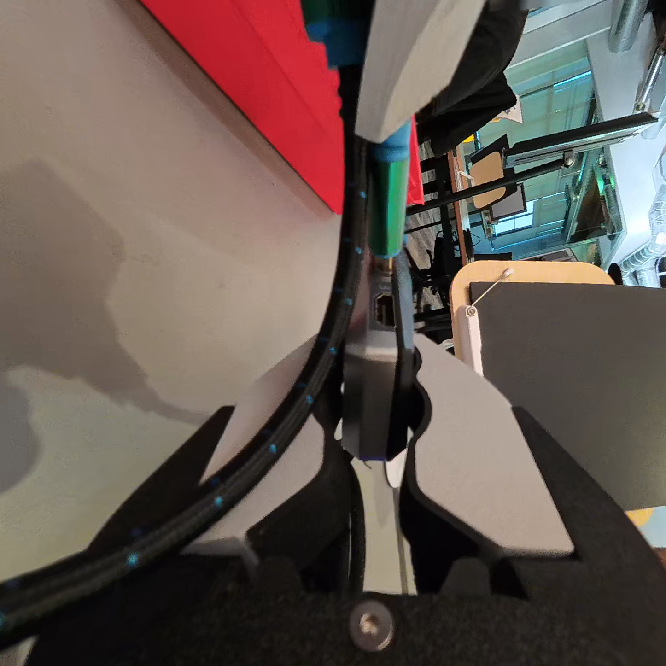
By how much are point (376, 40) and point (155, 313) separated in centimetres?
17.7

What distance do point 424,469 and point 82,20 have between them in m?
0.264

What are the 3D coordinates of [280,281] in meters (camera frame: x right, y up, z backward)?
(-0.041, 0.040, -0.323)

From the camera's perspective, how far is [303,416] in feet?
0.264

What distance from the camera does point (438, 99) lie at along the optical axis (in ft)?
3.796

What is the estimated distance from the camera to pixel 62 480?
155 mm

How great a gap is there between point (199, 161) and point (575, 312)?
0.449 meters

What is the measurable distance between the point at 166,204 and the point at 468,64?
3.982 feet

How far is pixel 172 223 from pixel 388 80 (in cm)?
18.9

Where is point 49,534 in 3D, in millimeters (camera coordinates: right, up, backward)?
(-105, -77, -146)

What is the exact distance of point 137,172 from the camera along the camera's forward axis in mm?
220

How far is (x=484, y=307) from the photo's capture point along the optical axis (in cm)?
44.0

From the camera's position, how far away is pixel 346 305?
0.088m

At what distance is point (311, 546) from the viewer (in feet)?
0.223

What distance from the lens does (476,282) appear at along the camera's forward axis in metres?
0.450

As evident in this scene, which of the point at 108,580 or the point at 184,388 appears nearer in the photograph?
the point at 108,580

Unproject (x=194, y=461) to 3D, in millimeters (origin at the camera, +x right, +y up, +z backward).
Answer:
(-28, -27, -79)

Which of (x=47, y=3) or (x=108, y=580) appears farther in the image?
(x=47, y=3)

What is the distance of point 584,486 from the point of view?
0.065 m

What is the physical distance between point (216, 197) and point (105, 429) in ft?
0.550
